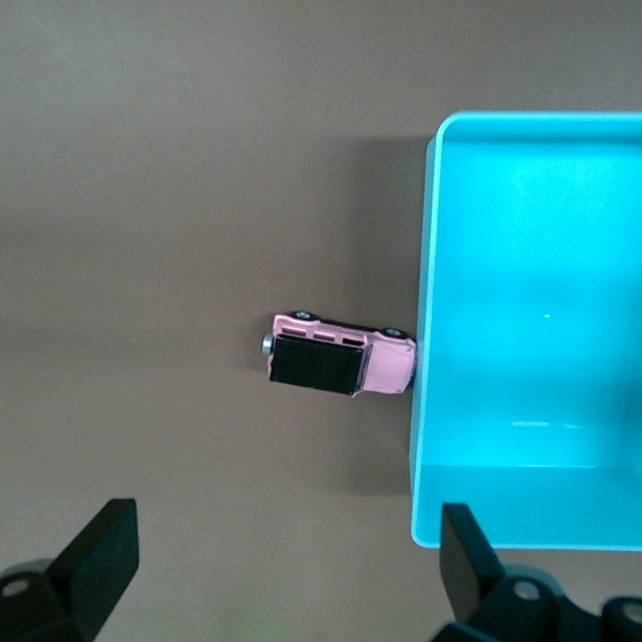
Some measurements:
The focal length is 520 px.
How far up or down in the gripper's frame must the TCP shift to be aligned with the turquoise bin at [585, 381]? 0.029 m down
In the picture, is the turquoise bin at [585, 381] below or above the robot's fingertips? above
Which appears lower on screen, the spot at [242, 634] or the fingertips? the spot at [242, 634]
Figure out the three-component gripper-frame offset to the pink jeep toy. 0.014 m to the right; 0.004 m up; 0.256 m forward
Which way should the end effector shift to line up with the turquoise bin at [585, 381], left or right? right
